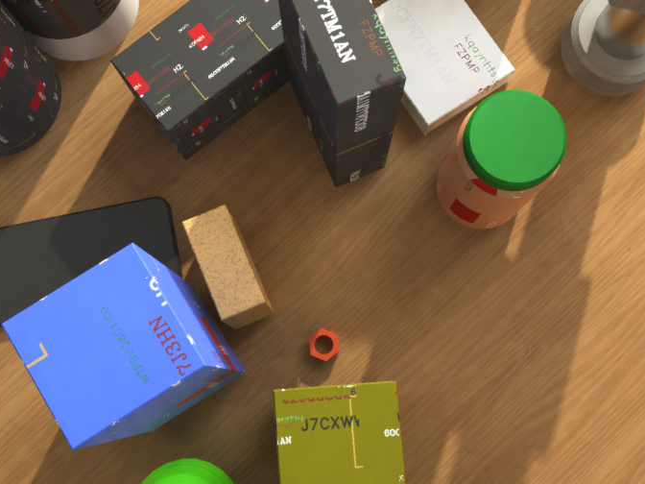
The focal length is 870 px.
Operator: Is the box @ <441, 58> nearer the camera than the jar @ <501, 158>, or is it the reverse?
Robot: the jar
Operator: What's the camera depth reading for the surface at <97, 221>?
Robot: 598 mm
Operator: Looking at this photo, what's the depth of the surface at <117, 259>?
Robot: 412 mm
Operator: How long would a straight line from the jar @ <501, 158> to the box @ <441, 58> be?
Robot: 142 mm
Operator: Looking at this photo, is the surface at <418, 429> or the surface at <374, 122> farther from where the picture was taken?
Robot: the surface at <418, 429>
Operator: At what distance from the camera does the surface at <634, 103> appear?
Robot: 617 mm
